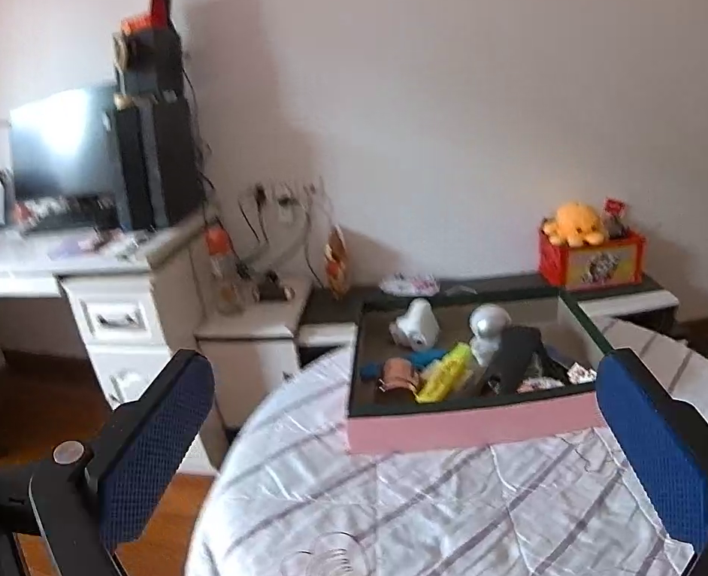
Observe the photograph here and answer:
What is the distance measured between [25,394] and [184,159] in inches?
53.02

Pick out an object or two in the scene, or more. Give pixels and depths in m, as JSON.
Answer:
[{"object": "white toy", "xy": [416, 324], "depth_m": 0.559}, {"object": "yellow marker", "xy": [444, 375], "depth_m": 0.468}, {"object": "pink-sided box", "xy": [473, 428], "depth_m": 0.405}, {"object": "black block", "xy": [510, 360], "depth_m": 0.467}, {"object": "striped white cloth", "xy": [450, 537], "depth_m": 0.317}]

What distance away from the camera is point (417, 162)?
1.417 meters

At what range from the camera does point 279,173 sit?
1.455 metres

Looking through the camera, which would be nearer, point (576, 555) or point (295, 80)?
point (576, 555)

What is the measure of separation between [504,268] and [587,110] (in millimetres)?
615

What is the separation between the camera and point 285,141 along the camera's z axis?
141.5 centimetres

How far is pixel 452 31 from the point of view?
125.9 cm

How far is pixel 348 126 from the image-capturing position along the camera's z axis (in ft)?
4.554

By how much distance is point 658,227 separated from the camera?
4.754 feet

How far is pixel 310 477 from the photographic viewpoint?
39.4 centimetres

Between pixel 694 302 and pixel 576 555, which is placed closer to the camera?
pixel 576 555

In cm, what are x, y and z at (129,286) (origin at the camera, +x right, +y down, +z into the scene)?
(-55.1, 1.1, 104.8)

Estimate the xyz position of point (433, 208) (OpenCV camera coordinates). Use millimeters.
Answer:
(256, -255, 1469)

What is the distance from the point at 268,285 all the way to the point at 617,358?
55.52 inches

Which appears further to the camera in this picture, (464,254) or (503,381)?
(464,254)

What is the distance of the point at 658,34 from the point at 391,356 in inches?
60.08

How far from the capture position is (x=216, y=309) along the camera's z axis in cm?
137.1
